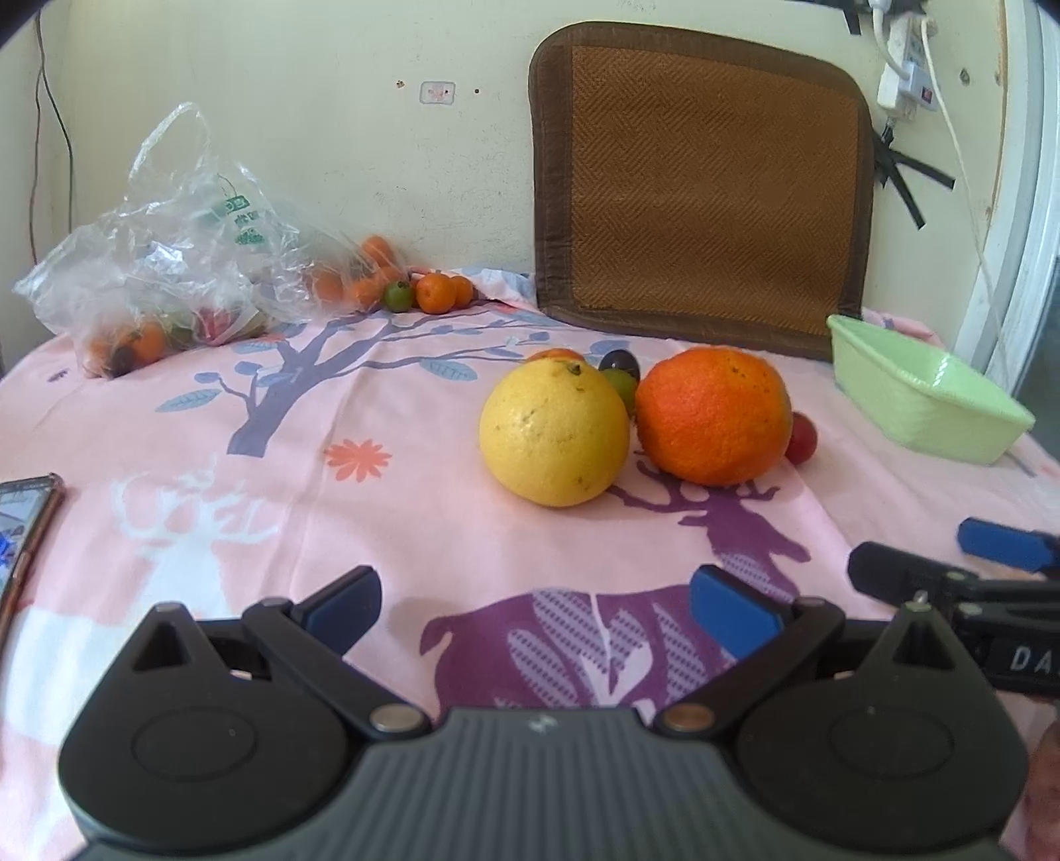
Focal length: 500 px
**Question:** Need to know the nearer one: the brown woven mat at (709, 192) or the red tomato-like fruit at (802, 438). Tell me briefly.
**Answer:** The red tomato-like fruit, I think.

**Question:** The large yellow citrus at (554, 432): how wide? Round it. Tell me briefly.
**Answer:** Something like 6 cm.

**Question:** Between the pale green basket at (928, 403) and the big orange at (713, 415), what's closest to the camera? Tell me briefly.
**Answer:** Should be the big orange.

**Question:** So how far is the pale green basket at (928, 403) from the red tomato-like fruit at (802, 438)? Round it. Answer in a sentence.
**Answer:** They're about 12 cm apart.

